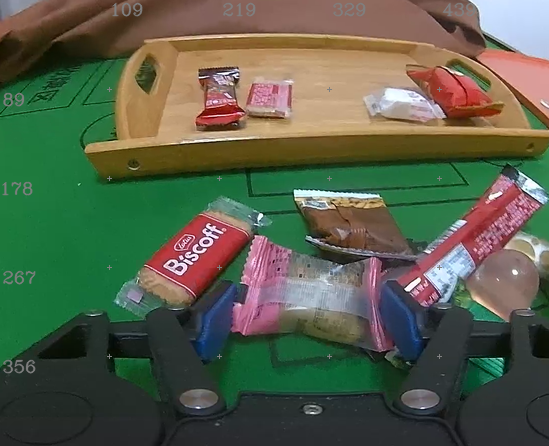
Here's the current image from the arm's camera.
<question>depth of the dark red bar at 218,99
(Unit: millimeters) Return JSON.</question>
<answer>{"estimate_mm": 275}</answer>
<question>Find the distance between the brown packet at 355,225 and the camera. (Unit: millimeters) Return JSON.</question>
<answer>{"estimate_mm": 194}</answer>
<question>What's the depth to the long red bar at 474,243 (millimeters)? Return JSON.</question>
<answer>{"estimate_mm": 175}</answer>
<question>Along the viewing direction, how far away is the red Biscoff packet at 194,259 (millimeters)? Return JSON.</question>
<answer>{"estimate_mm": 183}</answer>
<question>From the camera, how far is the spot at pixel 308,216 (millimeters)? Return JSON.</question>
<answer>{"estimate_mm": 210}</answer>
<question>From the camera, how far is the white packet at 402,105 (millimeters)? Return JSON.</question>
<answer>{"estimate_mm": 281}</answer>
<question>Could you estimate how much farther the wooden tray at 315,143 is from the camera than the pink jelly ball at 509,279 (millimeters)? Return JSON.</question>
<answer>{"estimate_mm": 95}</answer>
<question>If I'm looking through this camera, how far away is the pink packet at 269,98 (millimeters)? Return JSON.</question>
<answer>{"estimate_mm": 299}</answer>
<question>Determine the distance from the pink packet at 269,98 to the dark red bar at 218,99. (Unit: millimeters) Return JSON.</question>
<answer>{"estimate_mm": 46}</answer>
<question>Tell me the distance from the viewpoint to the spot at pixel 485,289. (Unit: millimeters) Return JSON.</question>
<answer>{"estimate_mm": 151}</answer>
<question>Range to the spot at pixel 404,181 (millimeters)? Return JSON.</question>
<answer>{"estimate_mm": 249}</answer>
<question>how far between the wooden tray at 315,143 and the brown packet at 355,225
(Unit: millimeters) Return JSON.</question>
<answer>{"estimate_mm": 73}</answer>
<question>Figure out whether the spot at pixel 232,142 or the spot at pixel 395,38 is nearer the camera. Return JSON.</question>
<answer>{"estimate": "spot at pixel 232,142"}</answer>
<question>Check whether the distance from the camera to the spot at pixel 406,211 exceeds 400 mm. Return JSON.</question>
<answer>{"estimate": false}</answer>
